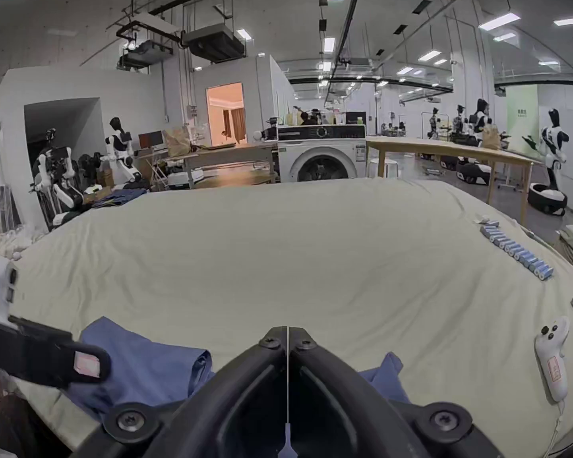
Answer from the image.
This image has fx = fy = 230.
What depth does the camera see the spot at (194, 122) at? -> About 5718 mm
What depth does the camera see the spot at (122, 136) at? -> About 2967 mm
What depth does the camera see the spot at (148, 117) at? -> About 4739 mm
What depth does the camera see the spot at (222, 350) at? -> About 257 mm
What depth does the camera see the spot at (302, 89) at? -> About 6860 mm
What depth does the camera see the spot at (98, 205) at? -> About 980 mm
